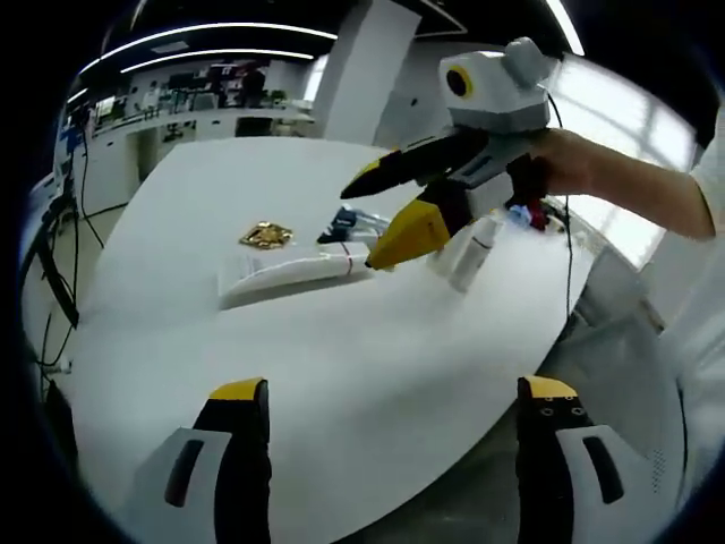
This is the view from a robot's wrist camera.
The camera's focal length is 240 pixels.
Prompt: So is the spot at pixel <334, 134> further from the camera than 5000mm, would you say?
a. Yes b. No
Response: b

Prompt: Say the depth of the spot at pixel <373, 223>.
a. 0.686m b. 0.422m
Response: b

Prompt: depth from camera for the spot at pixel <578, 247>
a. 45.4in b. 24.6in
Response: a

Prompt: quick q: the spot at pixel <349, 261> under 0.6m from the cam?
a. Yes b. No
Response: a

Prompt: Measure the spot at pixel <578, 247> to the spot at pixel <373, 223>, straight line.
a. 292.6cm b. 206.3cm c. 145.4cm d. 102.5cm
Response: c

